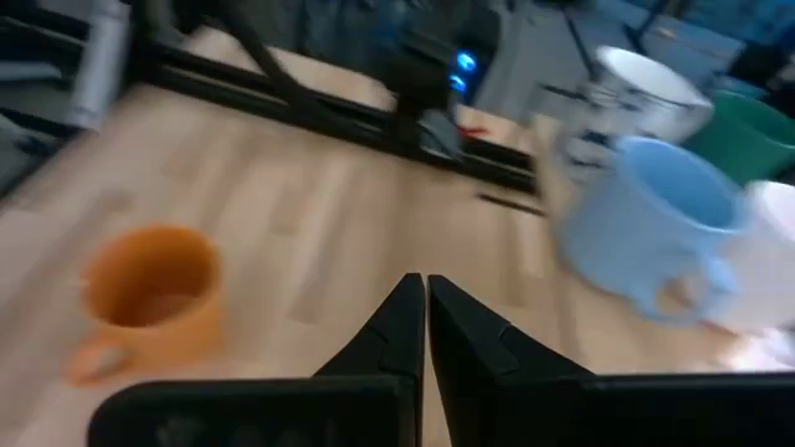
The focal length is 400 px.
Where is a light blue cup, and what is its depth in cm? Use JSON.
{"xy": [655, 217], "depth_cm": 23.9}
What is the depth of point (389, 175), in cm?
54.6
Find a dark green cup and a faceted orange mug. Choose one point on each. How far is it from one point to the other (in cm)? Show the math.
Dark green cup: at (743, 142), depth ≈ 32.5 cm
Faceted orange mug: at (153, 275), depth ≈ 31.5 cm
Difference in the image plane ≈ 48.6 cm
Depth difference = 32.5 - 31.5 = 1.0 cm
Total distance = sqrt(difference in the image plane^2 + depth difference^2) = sqrt(48.6^2 + 1.0^2) = 48.6 cm
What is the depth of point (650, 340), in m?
0.281
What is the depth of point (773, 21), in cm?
357.1
